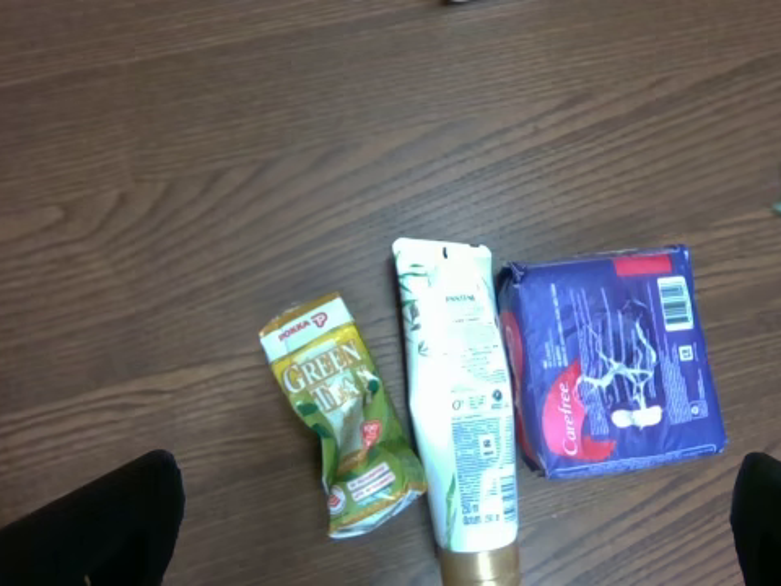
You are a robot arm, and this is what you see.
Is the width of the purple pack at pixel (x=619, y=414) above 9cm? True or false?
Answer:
true
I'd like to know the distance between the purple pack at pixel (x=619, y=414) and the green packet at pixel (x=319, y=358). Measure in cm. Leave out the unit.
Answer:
17.6
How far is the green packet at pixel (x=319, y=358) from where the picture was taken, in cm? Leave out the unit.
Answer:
30.1
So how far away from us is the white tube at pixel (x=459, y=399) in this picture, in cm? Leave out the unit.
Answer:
31.7
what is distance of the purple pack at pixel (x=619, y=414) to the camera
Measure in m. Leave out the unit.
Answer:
0.306
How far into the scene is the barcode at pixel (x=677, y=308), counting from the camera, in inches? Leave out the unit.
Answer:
12.6
